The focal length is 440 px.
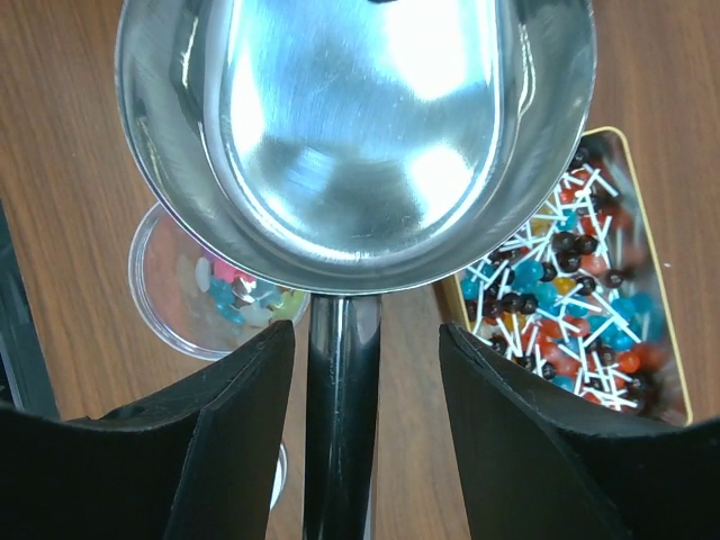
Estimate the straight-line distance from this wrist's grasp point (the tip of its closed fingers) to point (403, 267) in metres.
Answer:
0.035

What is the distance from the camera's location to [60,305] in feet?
0.968

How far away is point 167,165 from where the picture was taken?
11.6 cm

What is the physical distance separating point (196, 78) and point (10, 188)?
0.816 ft

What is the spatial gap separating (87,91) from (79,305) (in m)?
0.142

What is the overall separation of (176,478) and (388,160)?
0.325 feet

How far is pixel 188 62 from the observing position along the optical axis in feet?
0.409

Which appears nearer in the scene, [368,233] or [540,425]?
[540,425]

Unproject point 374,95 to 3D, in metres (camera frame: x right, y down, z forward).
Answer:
(0.001, -0.054, 0.131)

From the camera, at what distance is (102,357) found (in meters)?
0.298

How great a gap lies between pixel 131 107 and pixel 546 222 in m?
0.250

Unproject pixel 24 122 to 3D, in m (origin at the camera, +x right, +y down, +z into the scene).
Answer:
(-0.227, -0.102, 0.287)

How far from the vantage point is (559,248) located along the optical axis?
289 mm

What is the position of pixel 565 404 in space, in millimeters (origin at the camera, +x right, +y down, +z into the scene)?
(35, 23, 79)

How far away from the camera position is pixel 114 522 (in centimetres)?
5.5

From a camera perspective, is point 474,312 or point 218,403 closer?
point 218,403

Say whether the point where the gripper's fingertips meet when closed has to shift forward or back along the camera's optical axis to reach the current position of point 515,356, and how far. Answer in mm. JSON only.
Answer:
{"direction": "forward", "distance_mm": 138}

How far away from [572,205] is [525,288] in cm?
6.1

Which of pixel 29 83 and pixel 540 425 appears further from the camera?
pixel 29 83

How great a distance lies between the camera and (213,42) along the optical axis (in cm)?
12.8

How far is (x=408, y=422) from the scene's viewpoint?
307 millimetres

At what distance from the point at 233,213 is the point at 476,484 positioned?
93 millimetres

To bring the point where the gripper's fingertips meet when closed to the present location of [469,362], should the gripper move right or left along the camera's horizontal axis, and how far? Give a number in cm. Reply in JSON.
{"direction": "right", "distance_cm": 2.5}

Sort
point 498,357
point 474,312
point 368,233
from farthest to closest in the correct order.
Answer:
point 474,312, point 368,233, point 498,357

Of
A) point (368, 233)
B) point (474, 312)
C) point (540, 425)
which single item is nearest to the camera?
point (540, 425)

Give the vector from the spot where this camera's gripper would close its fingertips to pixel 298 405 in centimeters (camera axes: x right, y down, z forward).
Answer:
(-4.7, 7.1, 15.5)

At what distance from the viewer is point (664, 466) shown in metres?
0.040
